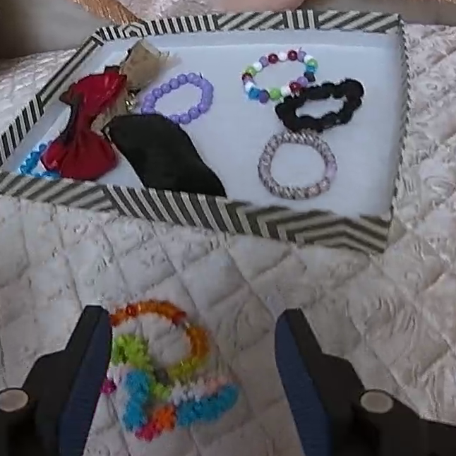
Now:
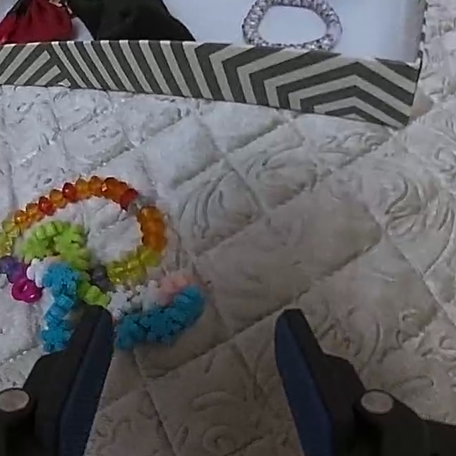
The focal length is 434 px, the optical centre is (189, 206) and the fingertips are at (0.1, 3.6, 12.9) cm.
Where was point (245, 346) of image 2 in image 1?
[267, 421]
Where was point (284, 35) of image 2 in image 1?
[291, 175]
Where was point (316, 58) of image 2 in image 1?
[314, 214]
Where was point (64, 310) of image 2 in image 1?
[140, 402]
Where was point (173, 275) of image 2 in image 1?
[215, 374]
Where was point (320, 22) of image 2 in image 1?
[320, 159]
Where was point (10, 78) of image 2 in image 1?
[64, 201]
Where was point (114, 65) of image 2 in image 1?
[158, 205]
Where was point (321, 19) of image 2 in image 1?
[321, 157]
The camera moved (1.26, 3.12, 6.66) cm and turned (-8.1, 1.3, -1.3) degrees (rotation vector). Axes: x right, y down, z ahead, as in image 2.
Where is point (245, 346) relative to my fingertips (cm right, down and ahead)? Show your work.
Match in image 1: (267, 421)
Lens distortion: too large to triangulate
Depth by eye ≈ 13.6 cm
Right of the camera ≈ 1.8 cm
Down from the camera ≈ 4.6 cm
From the fingertips = (right, down, depth) - fingertips = (1.8, 4.6, 13.6) - (0.1, 3.6, 12.9) = (1.7, 1.0, 0.7) cm
Between the fingers? maybe
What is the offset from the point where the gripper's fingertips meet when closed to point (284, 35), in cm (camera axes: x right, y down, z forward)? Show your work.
Match in image 1: (291, 175)
Lens distortion: too large to triangulate
Depth by eye ≈ 21.2 cm
Right of the camera ≈ 5.0 cm
Down from the camera ≈ -9.0 cm
From the fingertips = (right, down, depth) - fingertips = (5.0, -9.0, 21.2) - (0.1, 3.6, 12.9) = (4.9, -12.6, 8.3) cm
Between the fingers? no
